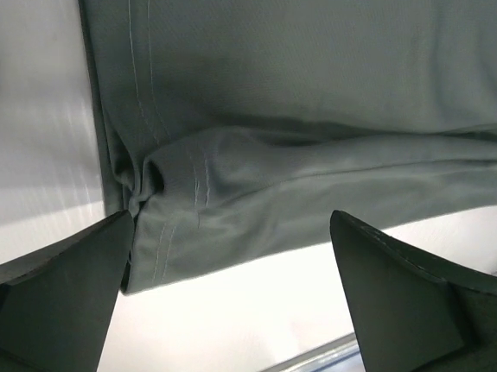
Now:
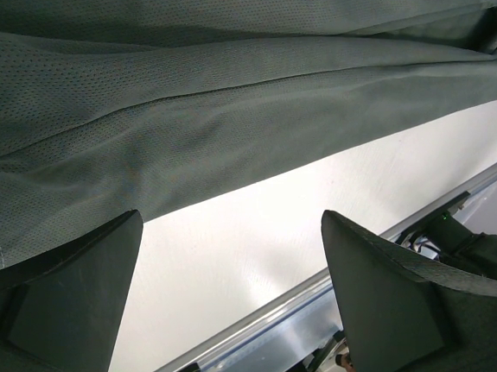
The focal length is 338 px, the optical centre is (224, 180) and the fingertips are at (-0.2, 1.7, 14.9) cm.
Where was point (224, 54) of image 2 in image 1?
[358, 148]
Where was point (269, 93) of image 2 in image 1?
[375, 174]
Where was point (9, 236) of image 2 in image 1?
[173, 257]
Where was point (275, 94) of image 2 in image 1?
[378, 175]
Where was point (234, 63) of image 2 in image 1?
[362, 153]
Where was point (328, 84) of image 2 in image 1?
[419, 170]
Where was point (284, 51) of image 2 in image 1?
[397, 146]
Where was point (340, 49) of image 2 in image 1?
[438, 146]
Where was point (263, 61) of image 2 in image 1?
[381, 153]
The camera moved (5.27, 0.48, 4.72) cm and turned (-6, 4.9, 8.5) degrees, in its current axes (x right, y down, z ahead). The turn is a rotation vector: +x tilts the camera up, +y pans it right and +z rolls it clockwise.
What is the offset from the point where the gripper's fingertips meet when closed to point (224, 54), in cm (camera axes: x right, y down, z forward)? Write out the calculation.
In image 1: (358, 148)
Lens distortion: small
Without the rotation = (358, 148) rotated by (6, -4.9, -8.5) degrees = (319, 96)
Shift in x = 319 - 224 = 95 px
Pixels from centre = 319 - 224 = 95 px
Depth = (focal length × move right - pixels from centre × move ahead) / shift = (338 × 5.27 - 95 × 4.72) / 95 = (1781.26 - 448.4) / 95 = 1332.86 / 95 = 14.0 cm
Right of the camera = (x - centre x) × depth / focal length = (224 - 224) × 14.0 / 338 = 0.0 cm
Down from the camera = (y - centre y) × depth / focal length = (54 - 180) × 14.0 / 338 = -5.2 cm
From the fingertips = (right, down, depth) - fingertips = (0.0, -5.2, 14.0) - (-0.2, 1.7, 14.9) = (0.2, -6.9, -0.9) cm
If I closed now, would that point be between the fingertips? no
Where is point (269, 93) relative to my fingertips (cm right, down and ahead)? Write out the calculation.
In image 1: (375, 174)
Lens distortion: small
Without the rotation = (375, 174) rotated by (6, -4.9, -8.5) degrees = (338, 120)
Shift in x = 338 - 269 = 69 px
Pixels from centre = 338 - 224 = 114 px
Depth = (focal length × move right - pixels from centre × move ahead) / shift = (338 × 5.27 - 114 × 4.72) / 69 = (1781.26 - 538.08) / 69 = 1243.18 / 69 = 18.0 cm
Right of the camera = (x - centre x) × depth / focal length = (269 - 224) × 18.0 / 338 = 2.4 cm
Down from the camera = (y - centre y) × depth / focal length = (93 - 180) × 18.0 / 338 = -4.6 cm
From the fingertips = (right, down, depth) - fingertips = (2.4, -4.6, 18.0) - (-0.2, 1.7, 14.9) = (2.6, -6.3, 3.1) cm
If I closed now, would that point be between the fingertips? no
